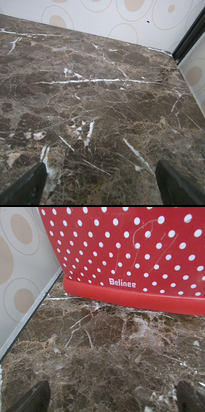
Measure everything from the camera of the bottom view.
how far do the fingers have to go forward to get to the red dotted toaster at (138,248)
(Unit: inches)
4.3 inches

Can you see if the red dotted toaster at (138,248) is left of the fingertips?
No

